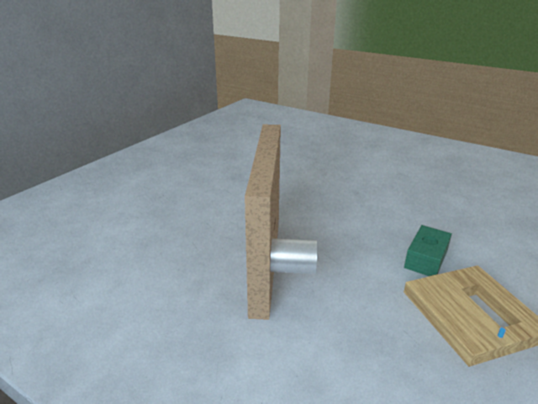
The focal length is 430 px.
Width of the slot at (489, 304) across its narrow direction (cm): 2.3
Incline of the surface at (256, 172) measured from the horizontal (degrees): 0
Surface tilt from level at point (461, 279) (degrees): 0
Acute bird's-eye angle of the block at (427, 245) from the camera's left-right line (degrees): 59
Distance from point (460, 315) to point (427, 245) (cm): 9.6
